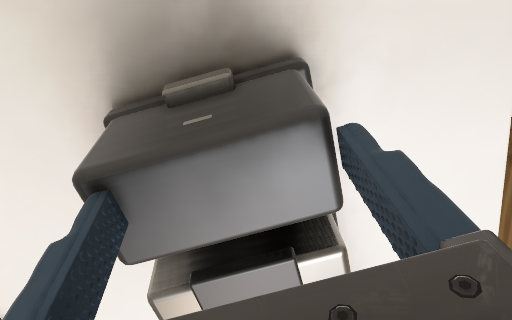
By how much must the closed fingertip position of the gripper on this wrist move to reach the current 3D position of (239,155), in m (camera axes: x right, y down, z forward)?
(0.005, -0.009, -0.005)

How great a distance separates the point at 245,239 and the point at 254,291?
30 millimetres

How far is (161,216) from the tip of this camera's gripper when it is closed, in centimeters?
3.7

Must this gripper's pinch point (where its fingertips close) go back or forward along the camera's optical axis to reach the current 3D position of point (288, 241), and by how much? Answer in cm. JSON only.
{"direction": "forward", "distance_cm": 3.8}

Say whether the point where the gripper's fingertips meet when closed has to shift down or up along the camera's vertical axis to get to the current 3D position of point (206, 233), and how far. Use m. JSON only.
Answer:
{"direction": "down", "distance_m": 0.028}

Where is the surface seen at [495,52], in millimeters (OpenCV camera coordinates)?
(160, -72, 235)

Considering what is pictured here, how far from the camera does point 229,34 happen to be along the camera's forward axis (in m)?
0.21

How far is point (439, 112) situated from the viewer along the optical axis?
0.828 feet

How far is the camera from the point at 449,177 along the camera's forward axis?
0.921 ft

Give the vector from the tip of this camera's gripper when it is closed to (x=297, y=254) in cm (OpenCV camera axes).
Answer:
(3.4, 4.2, 2.8)

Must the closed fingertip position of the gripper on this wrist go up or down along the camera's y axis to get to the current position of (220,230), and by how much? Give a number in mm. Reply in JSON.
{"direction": "down", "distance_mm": 26}

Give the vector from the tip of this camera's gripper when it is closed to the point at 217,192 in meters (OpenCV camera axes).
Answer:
(-0.005, 0.007, 0.003)

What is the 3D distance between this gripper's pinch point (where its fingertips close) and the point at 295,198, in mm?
33

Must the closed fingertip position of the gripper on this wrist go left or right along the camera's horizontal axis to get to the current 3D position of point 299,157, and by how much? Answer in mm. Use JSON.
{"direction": "right", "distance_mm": 31}

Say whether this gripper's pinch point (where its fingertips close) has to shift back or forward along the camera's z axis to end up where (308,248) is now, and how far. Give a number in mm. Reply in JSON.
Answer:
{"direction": "forward", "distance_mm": 30}

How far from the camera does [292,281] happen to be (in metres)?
0.18

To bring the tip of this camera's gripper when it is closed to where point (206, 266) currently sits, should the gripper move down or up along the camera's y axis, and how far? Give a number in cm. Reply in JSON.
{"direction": "down", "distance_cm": 5.1}

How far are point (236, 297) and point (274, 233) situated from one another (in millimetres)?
40

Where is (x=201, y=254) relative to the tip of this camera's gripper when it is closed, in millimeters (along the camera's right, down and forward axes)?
(-19, 47, 46)

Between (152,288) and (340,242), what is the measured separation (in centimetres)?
10.3
